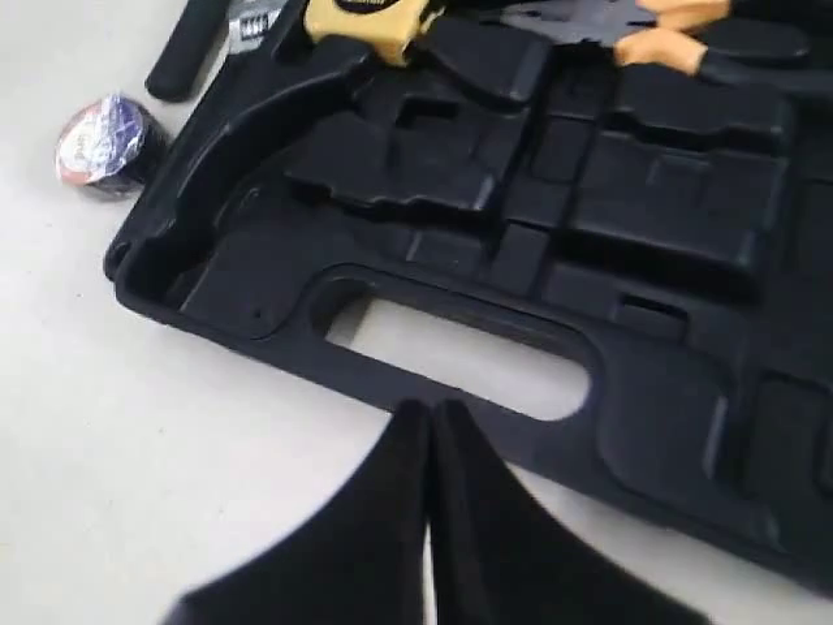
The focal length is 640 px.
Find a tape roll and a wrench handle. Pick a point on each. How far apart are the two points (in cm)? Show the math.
Tape roll: at (106, 145), depth ≈ 30.6 cm
Wrench handle: at (189, 54), depth ≈ 33.4 cm
Offset in the image plane ≈ 6.1 cm
Depth offset = 33.4 - 30.6 = 2.8 cm
Distance = sqrt(offset in the image plane^2 + depth offset^2) = sqrt(6.1^2 + 2.8^2) = 6.7 cm
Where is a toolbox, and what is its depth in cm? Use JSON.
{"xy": [651, 195], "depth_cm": 21.0}
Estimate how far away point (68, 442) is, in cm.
25.7
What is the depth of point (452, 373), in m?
0.22
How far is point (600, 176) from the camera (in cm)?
21.9
